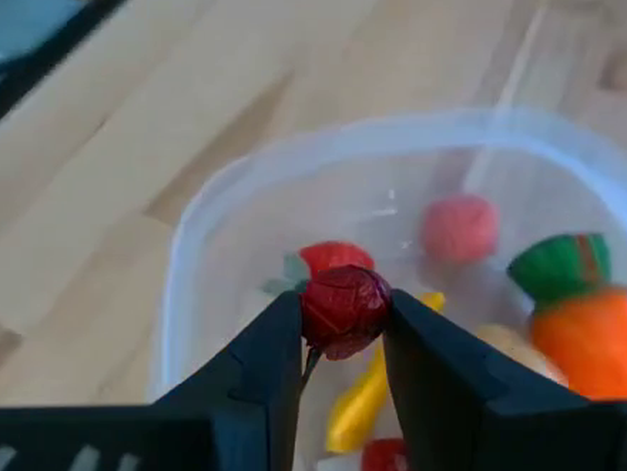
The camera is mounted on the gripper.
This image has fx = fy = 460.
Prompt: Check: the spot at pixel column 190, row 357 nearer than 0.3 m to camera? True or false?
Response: True

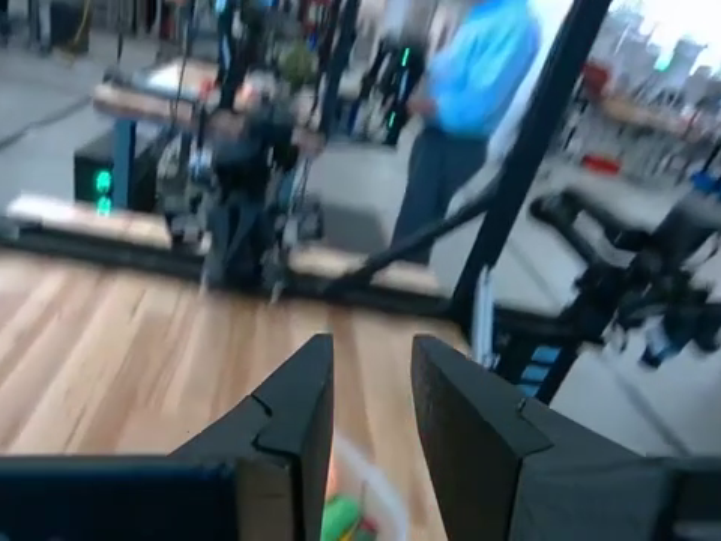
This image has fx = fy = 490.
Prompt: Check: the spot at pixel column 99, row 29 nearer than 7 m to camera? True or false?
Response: True

